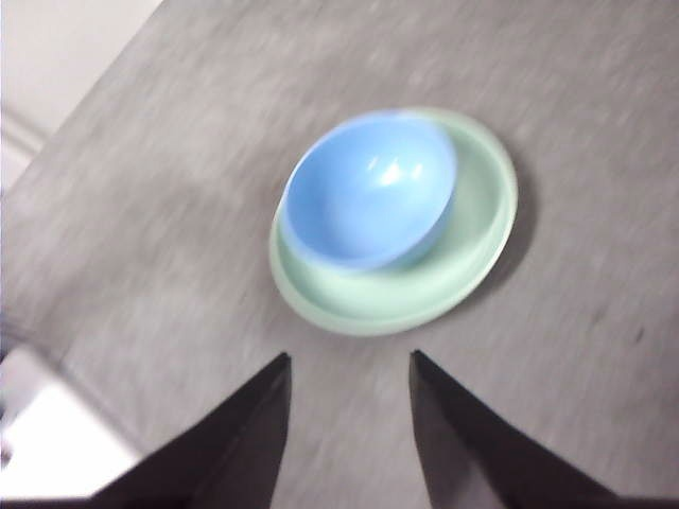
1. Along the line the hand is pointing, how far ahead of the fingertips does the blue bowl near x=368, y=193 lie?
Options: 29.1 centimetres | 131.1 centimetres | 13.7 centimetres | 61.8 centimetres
29.1 centimetres
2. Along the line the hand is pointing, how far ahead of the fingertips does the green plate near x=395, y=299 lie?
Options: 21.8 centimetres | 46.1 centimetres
21.8 centimetres
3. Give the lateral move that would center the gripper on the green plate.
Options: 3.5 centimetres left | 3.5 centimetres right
3.5 centimetres right
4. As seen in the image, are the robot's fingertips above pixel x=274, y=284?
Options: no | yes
no
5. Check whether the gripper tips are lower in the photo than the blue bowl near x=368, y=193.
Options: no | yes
yes
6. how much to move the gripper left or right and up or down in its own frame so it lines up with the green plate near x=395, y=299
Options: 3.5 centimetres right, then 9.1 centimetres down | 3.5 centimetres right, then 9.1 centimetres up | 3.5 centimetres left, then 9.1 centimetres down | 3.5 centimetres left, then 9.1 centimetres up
3.5 centimetres right, then 9.1 centimetres down
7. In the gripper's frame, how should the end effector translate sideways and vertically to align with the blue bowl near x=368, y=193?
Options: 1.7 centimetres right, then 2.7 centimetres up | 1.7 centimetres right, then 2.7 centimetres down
1.7 centimetres right, then 2.7 centimetres down
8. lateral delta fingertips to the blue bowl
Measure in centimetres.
1.7 centimetres right
